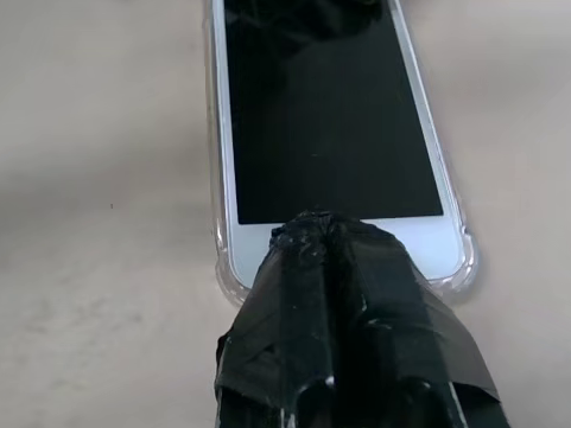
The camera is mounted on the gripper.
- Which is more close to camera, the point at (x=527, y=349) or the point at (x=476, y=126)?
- The point at (x=527, y=349) is in front.
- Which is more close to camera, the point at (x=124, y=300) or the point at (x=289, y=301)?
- The point at (x=289, y=301) is in front.
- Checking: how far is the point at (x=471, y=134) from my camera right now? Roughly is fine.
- Approximately 13 centimetres.
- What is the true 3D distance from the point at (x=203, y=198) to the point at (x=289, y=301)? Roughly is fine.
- 6 centimetres
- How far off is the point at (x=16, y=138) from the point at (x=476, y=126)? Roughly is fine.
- It comes to 12 centimetres.
